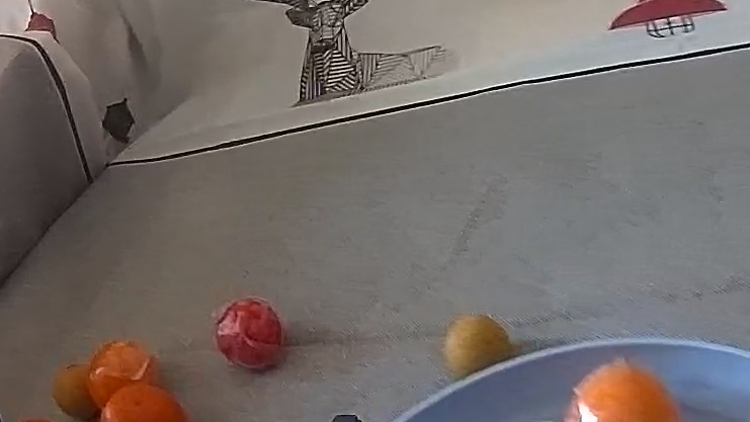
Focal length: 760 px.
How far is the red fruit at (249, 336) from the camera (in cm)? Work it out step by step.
True span ≈ 3.1 cm
Endpoints: (249, 299), (249, 368)
Span in pixels = 368 - 299 = 69 px
Depth = focal length · true span / span in pixels = 760 · 3.1 / 69 = 34.1 cm
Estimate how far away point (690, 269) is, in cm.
30.6
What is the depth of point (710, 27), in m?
0.455
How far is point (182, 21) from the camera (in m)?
0.596
